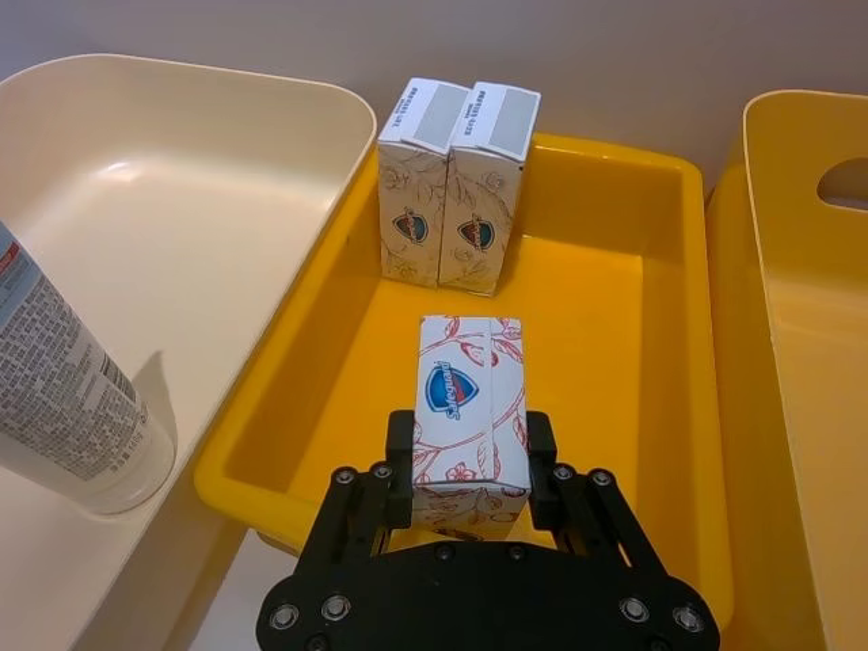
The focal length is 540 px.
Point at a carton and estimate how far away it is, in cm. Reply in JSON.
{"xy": [417, 132], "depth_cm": 25.3}
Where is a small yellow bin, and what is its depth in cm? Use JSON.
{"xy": [604, 281], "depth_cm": 33.2}
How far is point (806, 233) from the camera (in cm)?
30.2
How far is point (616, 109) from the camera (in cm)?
29.1
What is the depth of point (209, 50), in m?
0.33
